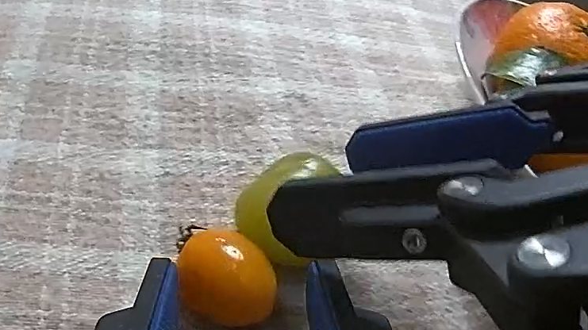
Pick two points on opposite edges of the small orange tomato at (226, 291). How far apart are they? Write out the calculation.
True span ≈ 2.5 cm
Edges: (226, 230), (226, 326)
Apparent span = 326 − 230 = 96 px
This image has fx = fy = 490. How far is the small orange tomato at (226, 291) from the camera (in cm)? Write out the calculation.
Distance from the camera = focal length × true span ÷ apparent span = 490 × 2.5 ÷ 96 = 12.8 cm
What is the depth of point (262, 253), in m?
0.13
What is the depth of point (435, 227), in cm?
8.1
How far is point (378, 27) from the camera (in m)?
0.24
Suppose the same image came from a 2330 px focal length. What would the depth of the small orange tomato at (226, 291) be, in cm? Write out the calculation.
Distance from the camera = focal length × true span ÷ apparent span = 2330 × 2.5 ÷ 96 = 60.7 cm
